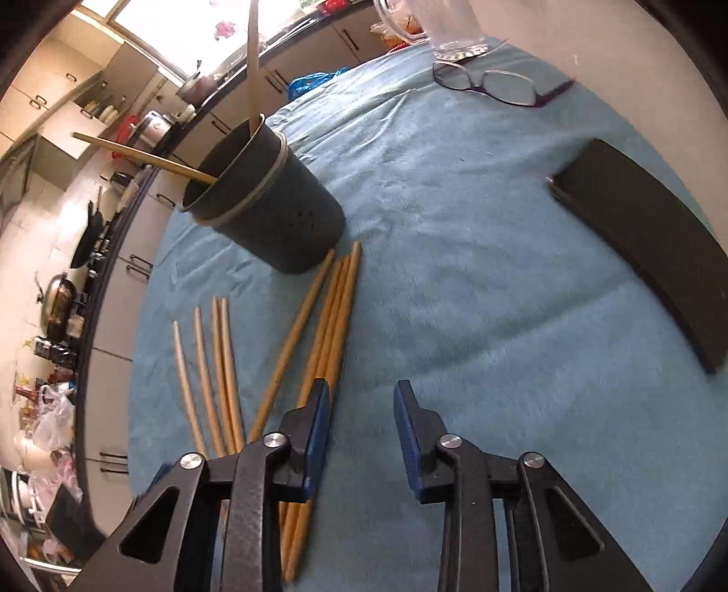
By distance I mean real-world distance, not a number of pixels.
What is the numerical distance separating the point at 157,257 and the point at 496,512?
1.984ft

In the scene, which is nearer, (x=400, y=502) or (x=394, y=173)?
(x=400, y=502)

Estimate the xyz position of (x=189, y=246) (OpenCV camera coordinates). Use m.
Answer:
(-0.253, -0.101, 0.353)

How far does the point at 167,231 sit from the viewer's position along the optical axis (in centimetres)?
46.1

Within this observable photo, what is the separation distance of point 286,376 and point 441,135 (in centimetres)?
22.7

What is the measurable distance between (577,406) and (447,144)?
0.204 metres

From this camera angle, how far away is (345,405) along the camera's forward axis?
15.5cm

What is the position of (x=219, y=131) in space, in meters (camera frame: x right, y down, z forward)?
(-0.732, -0.962, 1.102)

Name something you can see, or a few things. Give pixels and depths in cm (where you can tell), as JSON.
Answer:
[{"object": "black flat case", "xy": [655, 246]}, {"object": "cup", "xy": [269, 205], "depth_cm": 15.0}]

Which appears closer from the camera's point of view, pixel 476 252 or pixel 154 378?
pixel 476 252

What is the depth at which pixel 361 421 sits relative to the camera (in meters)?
0.147

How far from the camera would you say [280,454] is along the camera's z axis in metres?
0.071

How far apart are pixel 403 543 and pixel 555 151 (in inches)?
10.48

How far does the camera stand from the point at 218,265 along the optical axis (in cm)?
28.1

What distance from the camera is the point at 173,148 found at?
1.097 metres

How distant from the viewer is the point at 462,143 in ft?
0.589

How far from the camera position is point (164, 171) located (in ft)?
3.516
